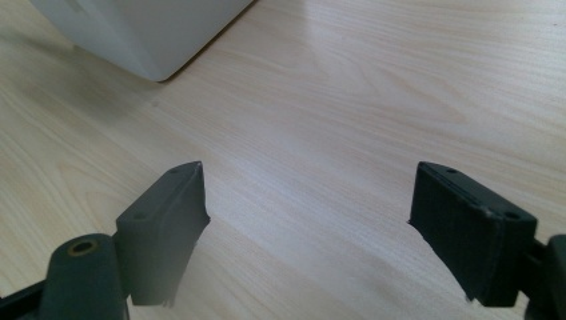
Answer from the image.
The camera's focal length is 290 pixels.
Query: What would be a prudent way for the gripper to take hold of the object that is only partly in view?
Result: Reposition the camera so that the whole object is visible before closing the jaws on it.
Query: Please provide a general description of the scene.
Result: The photo looks down on a pale surface with a wood-grain pattern. Two black gripper jaws are held apart at the lower left and lower right, with nothing between them. A pale grey or white object with flat sides and a rounded corner is partly visible at the upper left.
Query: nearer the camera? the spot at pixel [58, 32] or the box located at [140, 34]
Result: The box located at [140, 34]
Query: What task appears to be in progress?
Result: Possibly approaching an object to grasp it
